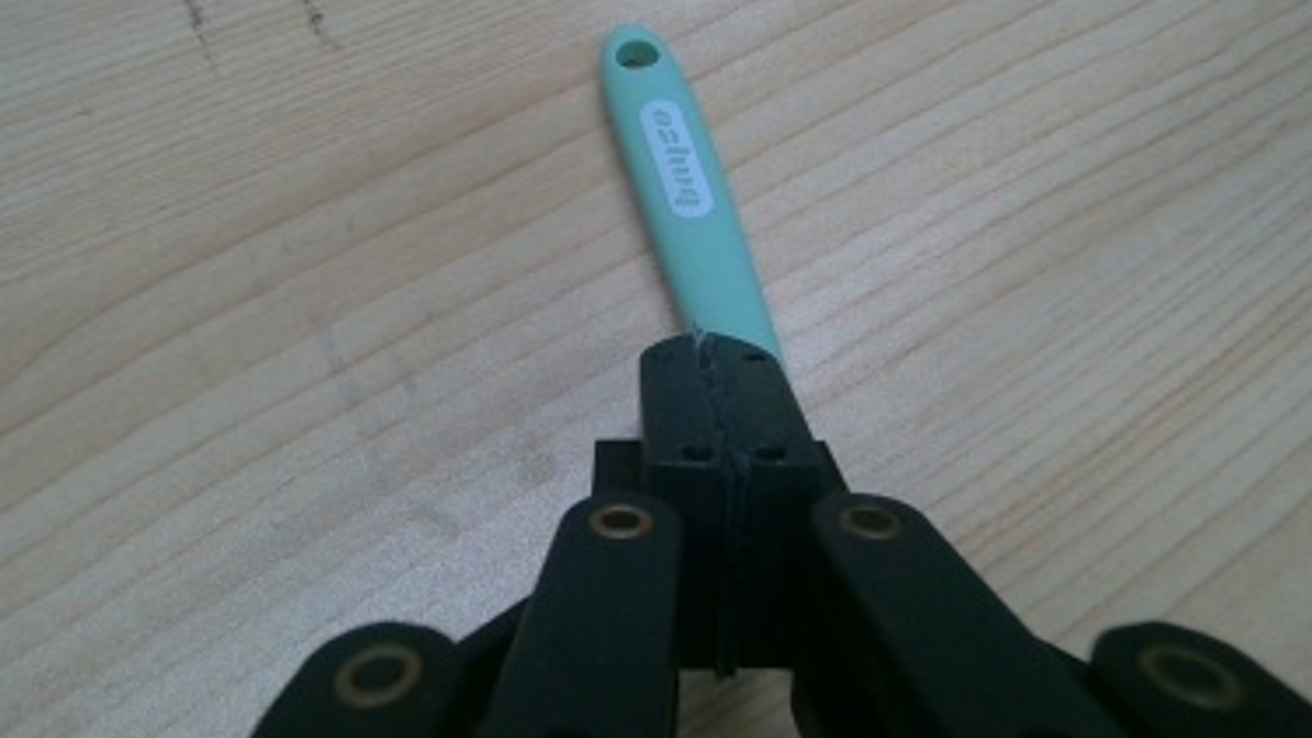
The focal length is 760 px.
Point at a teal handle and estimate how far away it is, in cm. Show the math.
Location: (662, 131)
Edges: (646, 214), (725, 186)
Apparent size = √((725 − 646)² + (214 − 186)²) = 84 px
True size ≈ 1.4 cm
Distance = focal length × true size ÷ apparent size = 760 × 1.4 ÷ 84 = 12.7 cm
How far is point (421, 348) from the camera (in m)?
0.12
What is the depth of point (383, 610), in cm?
10.4
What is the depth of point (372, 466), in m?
0.11
